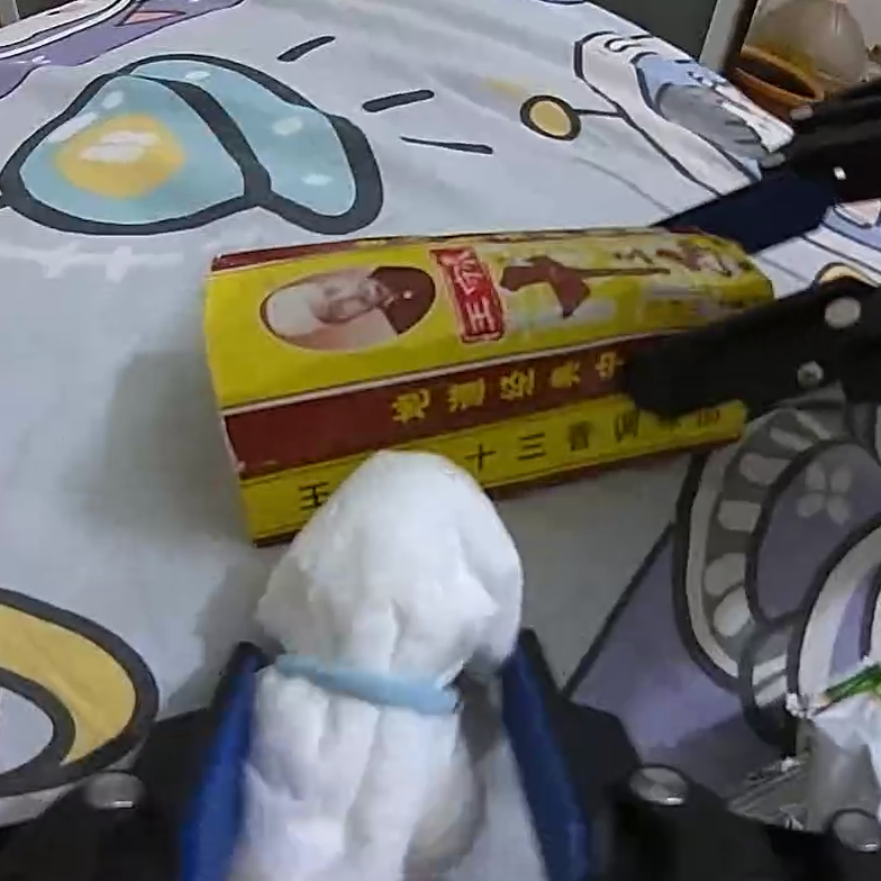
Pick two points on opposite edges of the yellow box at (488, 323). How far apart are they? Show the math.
Actual size ≈ 5.4 cm
Endpoints: (469, 234), (524, 484)
Apparent size = √((524 − 469)² + (484 − 234)²) = 256 px
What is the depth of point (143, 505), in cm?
14.2
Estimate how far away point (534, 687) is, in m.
0.102
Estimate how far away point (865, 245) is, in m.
0.226
